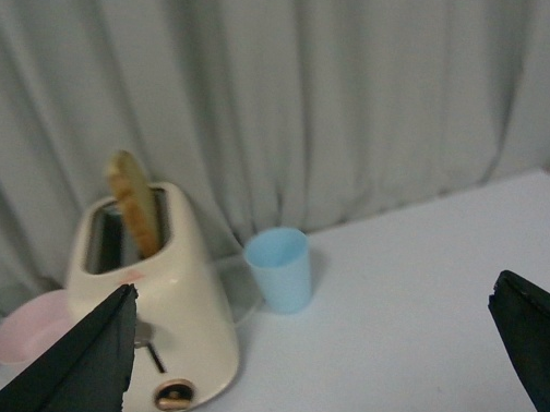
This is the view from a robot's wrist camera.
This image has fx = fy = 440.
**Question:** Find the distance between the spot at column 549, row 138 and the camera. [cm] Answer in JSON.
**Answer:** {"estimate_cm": 66.2}

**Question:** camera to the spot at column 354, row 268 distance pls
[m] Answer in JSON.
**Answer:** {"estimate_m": 0.589}

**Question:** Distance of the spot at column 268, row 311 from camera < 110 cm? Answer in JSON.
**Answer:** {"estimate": true}

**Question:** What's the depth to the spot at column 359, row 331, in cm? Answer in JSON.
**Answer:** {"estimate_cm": 50.1}

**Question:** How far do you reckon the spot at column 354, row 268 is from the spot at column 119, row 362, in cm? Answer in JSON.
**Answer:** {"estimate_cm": 51.7}

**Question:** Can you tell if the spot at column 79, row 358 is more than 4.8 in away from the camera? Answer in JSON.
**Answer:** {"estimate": false}

